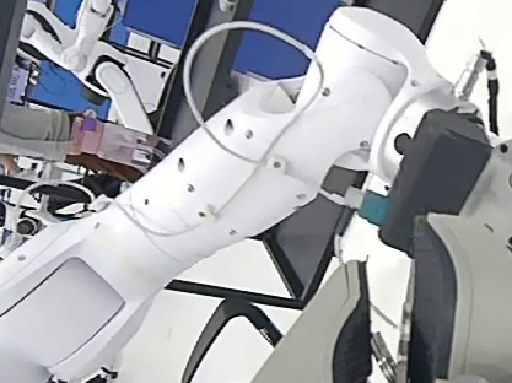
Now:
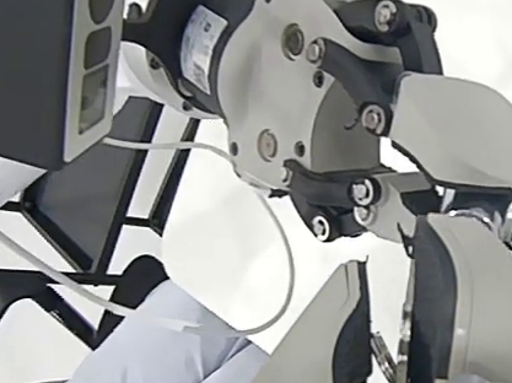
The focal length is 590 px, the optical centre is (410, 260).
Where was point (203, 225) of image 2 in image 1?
hidden
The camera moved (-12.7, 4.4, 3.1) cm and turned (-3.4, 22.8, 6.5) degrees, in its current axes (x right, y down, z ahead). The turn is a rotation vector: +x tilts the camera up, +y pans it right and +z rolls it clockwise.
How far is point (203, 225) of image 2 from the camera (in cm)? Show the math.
Same point in image 1: hidden, so can't triangulate
Depth by eye ~ 65.9 cm
